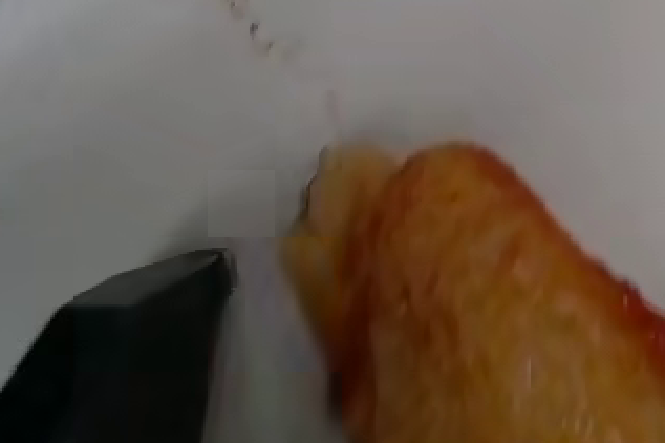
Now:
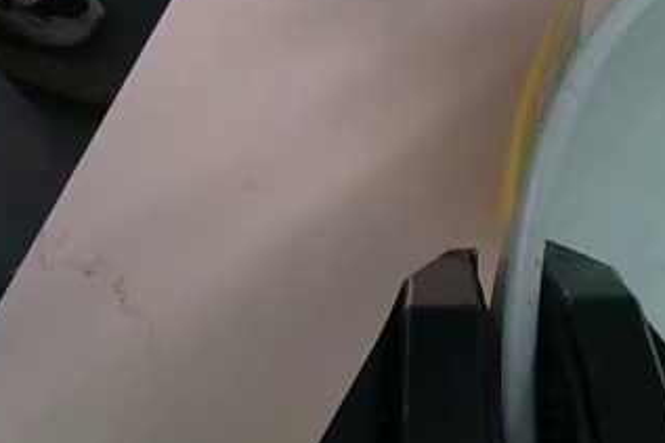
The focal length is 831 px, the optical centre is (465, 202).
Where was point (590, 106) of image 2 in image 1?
moved
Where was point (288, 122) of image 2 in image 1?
out of view
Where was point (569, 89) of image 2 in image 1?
moved
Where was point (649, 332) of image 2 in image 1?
on the gripper
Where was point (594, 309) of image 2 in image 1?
on the gripper
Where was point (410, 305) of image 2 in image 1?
on the gripper
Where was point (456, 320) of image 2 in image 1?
on the gripper
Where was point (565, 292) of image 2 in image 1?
on the gripper
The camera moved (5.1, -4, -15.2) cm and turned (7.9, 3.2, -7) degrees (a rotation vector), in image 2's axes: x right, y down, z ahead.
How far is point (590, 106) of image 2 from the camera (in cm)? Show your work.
In image 1: it moved, so can't triangulate
Depth ≈ 8.9 cm
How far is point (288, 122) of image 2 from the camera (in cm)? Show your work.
In image 1: out of view, so can't triangulate
Depth ≈ 25.9 cm
